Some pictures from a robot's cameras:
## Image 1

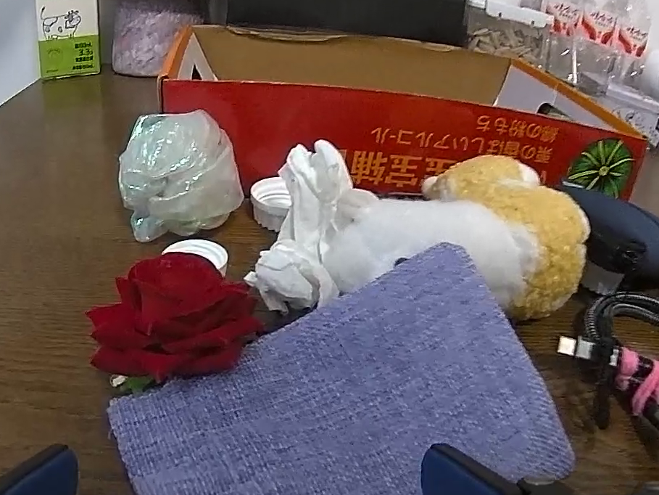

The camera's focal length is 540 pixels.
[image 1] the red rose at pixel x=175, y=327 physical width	60 millimeters
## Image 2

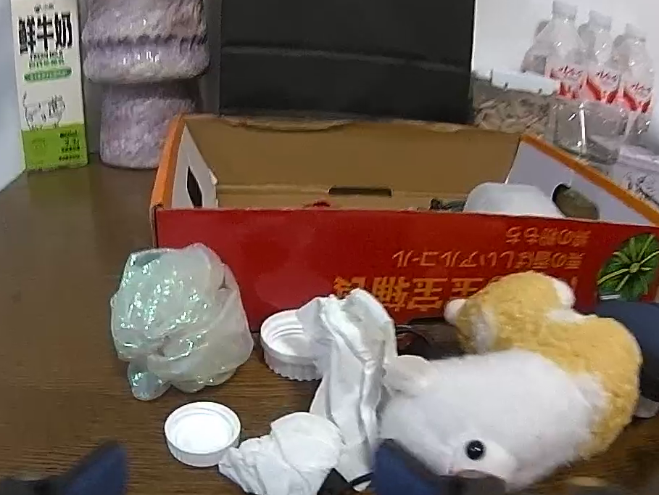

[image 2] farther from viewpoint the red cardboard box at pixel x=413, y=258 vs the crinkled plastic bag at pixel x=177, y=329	the red cardboard box
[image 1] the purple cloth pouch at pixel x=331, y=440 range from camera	173 millimeters
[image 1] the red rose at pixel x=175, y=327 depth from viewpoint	179 millimeters
